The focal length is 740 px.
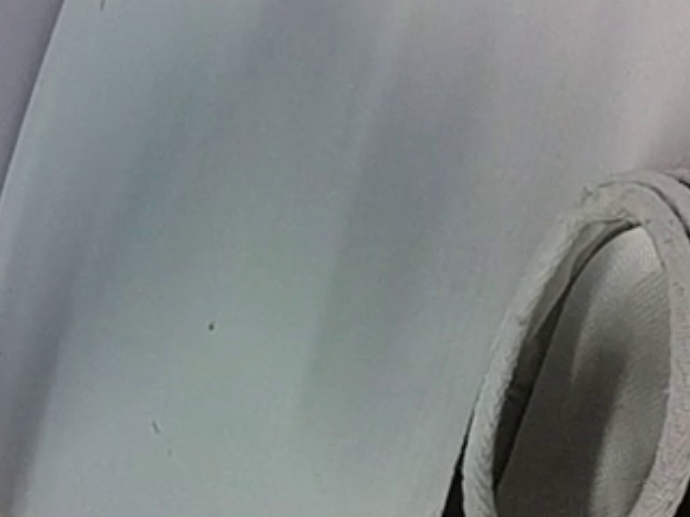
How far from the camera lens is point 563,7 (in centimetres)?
23.6

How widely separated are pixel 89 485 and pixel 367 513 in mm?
202

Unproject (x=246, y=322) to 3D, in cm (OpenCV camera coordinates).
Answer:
(-4.2, 2.7, 31.6)

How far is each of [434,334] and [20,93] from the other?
1.560ft

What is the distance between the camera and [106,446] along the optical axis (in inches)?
14.80

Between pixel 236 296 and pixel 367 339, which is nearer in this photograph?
pixel 367 339

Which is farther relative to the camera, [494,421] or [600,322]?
[600,322]

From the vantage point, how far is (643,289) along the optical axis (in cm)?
16.8

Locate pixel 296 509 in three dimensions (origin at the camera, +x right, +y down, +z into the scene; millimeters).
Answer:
(-18, 96, 273)

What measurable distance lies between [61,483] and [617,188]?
15.17 inches

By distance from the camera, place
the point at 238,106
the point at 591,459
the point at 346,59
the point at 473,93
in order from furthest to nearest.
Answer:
the point at 238,106
the point at 346,59
the point at 473,93
the point at 591,459

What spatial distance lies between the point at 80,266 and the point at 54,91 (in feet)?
0.58

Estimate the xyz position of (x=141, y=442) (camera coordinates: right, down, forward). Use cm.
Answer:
(-10.1, 9.3, 35.3)

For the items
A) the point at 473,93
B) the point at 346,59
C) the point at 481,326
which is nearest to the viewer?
the point at 481,326

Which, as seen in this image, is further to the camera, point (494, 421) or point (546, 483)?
point (546, 483)

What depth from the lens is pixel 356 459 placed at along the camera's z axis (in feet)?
0.85

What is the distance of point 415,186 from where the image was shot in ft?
0.88

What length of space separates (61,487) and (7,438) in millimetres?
99

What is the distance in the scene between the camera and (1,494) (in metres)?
0.47

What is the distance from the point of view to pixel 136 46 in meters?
0.45

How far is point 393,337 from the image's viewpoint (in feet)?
0.85

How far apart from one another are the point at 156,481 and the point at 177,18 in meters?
0.27

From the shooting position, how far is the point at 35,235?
1.646ft
